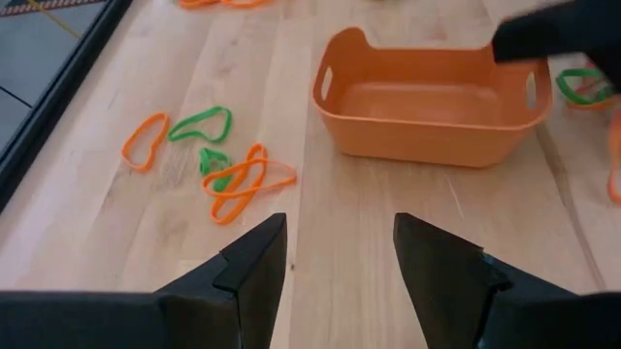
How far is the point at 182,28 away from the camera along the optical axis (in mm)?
421

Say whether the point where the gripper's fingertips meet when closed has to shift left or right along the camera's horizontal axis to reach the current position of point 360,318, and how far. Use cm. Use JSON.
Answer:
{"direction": "right", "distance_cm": 2.0}

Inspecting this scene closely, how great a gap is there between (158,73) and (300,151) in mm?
228

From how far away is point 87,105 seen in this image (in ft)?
1.219

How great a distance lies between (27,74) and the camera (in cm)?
211.3

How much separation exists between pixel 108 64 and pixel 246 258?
455 millimetres

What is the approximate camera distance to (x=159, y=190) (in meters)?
0.285

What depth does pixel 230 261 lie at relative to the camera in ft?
0.231

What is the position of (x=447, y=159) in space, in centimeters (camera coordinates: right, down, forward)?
(9.9, -1.3, 23.0)

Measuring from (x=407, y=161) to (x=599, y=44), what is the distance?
130 mm

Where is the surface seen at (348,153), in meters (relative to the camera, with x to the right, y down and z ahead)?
(0.029, -0.019, 0.257)

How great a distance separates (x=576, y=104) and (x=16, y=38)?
3.456 metres

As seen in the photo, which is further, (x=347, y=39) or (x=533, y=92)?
(x=347, y=39)

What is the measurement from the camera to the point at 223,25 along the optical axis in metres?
0.405

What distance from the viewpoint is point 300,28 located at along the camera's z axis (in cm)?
37.2

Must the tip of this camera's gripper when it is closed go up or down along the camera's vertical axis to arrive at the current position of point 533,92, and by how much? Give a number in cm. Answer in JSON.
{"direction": "up", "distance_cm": 7.8}

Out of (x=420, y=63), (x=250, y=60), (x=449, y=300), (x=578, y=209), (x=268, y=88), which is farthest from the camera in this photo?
(x=250, y=60)

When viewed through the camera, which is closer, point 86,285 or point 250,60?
point 86,285

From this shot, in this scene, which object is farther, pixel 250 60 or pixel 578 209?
pixel 250 60

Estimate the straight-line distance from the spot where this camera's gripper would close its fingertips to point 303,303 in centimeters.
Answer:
12.3

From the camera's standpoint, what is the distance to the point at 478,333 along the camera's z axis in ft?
0.203

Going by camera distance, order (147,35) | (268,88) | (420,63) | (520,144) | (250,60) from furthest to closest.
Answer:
1. (147,35)
2. (250,60)
3. (268,88)
4. (420,63)
5. (520,144)

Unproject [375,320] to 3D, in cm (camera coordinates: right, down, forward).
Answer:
(3.9, 9.1, 19.9)

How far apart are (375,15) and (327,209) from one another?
0.248m

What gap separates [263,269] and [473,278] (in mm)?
45

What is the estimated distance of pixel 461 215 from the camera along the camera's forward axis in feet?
0.731

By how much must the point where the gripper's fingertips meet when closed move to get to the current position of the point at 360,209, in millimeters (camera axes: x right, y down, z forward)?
(26, 6, 130)
